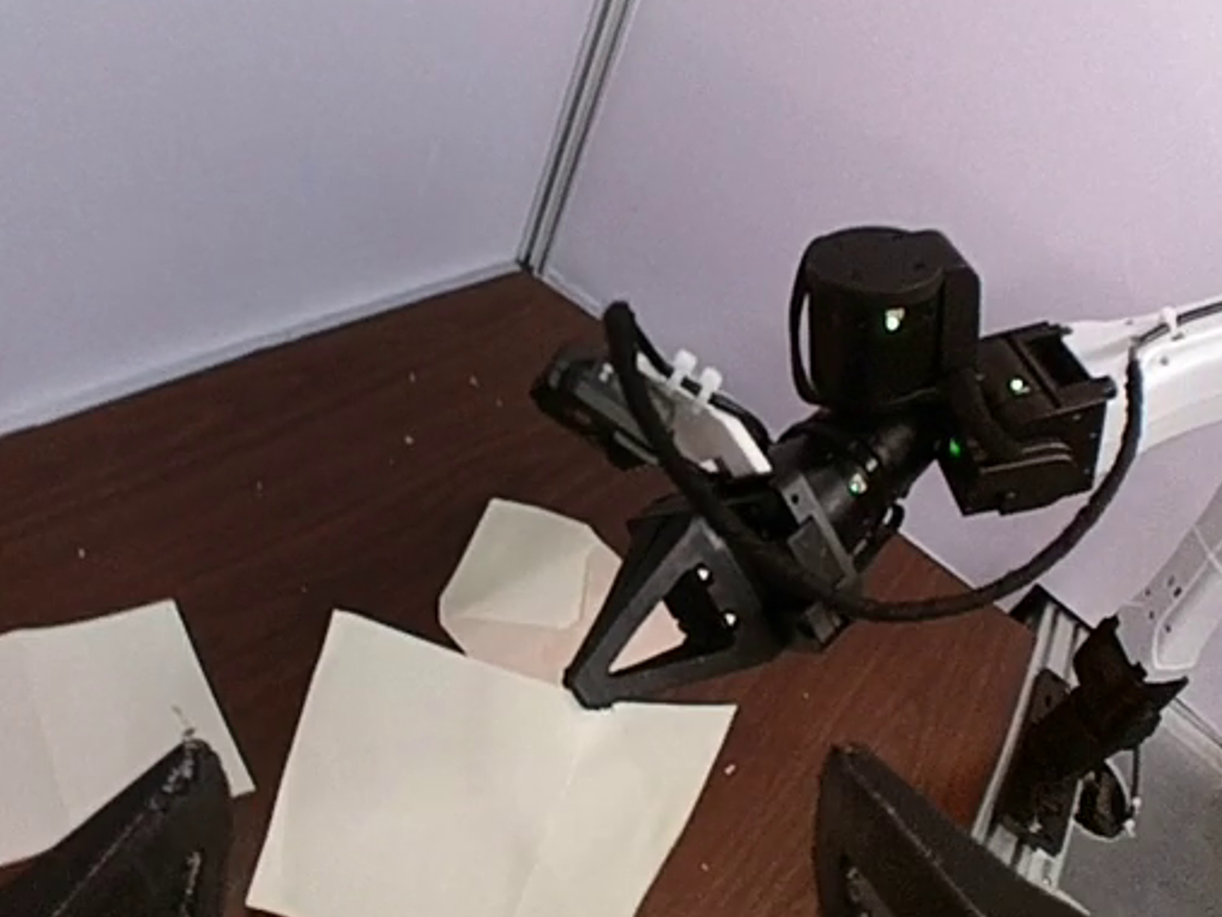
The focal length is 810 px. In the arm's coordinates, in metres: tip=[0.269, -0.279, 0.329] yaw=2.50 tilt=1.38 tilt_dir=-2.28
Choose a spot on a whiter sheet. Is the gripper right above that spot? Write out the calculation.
Whiter sheet: at (8, 735)
Where the gripper would land: below the image
Gap right in the image ≈ -0.190 m
Gap up in the image ≈ 0.125 m
Image right, in the arm's axes = (cos(yaw), sin(yaw)) = (cos(2.50), sin(2.50)) = (-0.801, 0.598)
Image up, in the arm's axes = (-sin(yaw), cos(yaw)) = (-0.598, -0.801)
Move = gap right · image right + gap up · image up = -0.190 · (-0.801, 0.598) + 0.125 · (-0.598, -0.801) = (0.077, -0.214) m
Target = tip + move = (0.269, -0.279) + (0.077, -0.214) = (0.346, -0.493) m
Distance to move = √(0.077² + (-0.214)²) = 0.227 m
Lined up (within 0.02 m)? 0.227 ≥ 0.02, so no
